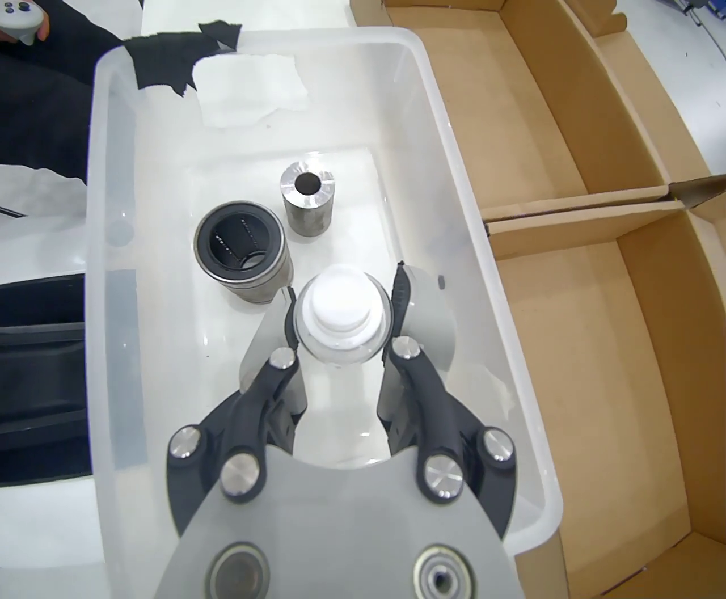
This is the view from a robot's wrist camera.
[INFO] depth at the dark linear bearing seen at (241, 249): 0.19 meters.
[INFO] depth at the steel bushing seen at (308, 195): 0.20 meters.
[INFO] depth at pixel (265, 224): 0.16 meters.
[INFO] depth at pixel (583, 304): 0.25 meters.
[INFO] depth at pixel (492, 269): 0.14 meters.
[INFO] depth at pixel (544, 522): 0.12 meters.
